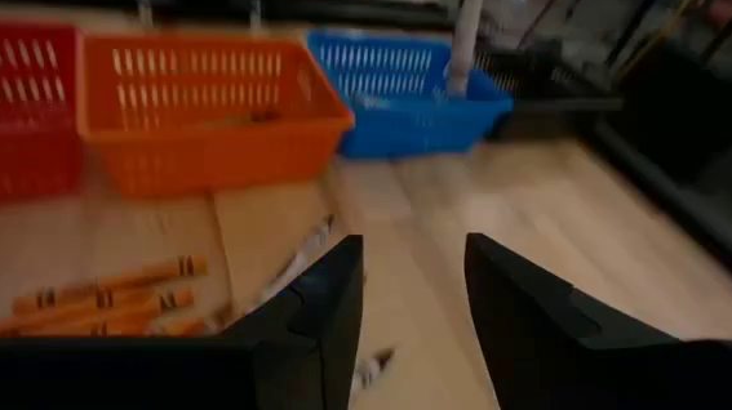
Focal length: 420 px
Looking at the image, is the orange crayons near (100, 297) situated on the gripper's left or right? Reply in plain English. Horizontally, the orange crayons near (100, 297) is offset from the gripper to the left.
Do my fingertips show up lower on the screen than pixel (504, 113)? Yes.
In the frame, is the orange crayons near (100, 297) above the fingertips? No.
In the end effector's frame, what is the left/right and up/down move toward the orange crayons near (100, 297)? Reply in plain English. To center the orange crayons near (100, 297) on the tool axis, the gripper moves 0.141 meters to the left and 0.067 meters down.
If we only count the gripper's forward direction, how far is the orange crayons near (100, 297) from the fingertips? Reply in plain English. Moving straight along its axis, the tool tip reaches the level of the orange crayons near (100, 297) after 0.070 meters.
